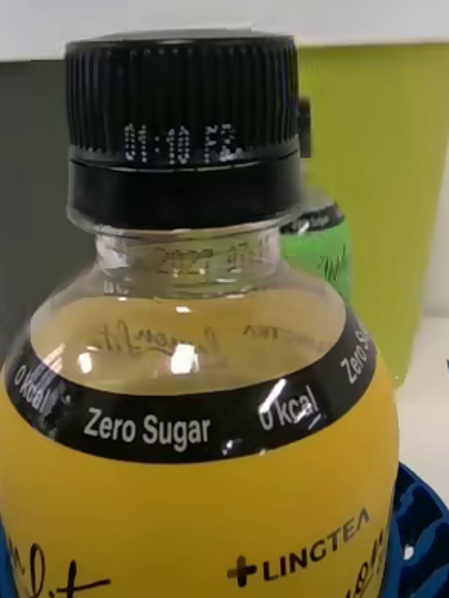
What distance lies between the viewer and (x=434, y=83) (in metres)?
0.327

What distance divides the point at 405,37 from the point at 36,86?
293mm

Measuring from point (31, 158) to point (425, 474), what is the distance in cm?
29.7

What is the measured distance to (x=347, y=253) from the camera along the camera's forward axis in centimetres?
23.3

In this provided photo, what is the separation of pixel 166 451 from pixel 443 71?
314 millimetres

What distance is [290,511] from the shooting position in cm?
8.6

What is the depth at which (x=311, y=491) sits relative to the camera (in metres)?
0.088

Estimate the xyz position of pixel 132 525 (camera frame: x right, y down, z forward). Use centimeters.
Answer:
(-1.3, 3.1, 8.4)

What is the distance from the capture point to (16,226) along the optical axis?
0.386 metres

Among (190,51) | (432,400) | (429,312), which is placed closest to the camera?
(190,51)

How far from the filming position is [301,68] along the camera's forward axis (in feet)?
0.984

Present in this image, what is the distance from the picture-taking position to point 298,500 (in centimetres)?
8.7

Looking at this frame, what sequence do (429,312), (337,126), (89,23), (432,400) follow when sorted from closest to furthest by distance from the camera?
1. (337,126)
2. (432,400)
3. (89,23)
4. (429,312)

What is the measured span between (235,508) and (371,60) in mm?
274

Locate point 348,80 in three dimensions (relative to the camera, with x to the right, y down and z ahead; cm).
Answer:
(6.4, -11.2, 30.4)

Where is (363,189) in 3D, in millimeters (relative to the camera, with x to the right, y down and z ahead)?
(78, -62, 337)

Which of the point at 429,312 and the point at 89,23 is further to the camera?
the point at 429,312

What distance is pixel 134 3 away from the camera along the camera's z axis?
1.594ft

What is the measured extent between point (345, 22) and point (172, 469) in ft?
1.529

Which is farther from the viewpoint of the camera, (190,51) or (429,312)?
(429,312)

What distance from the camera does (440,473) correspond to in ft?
1.131

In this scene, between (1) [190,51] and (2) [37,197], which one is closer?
(1) [190,51]
